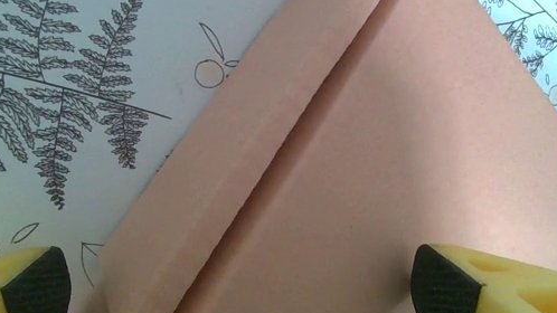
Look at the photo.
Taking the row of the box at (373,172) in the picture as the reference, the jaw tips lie below it.
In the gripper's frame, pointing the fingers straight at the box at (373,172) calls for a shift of 1.1 inches right and 0.8 inches up.
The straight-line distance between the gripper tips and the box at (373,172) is 1.4 inches.
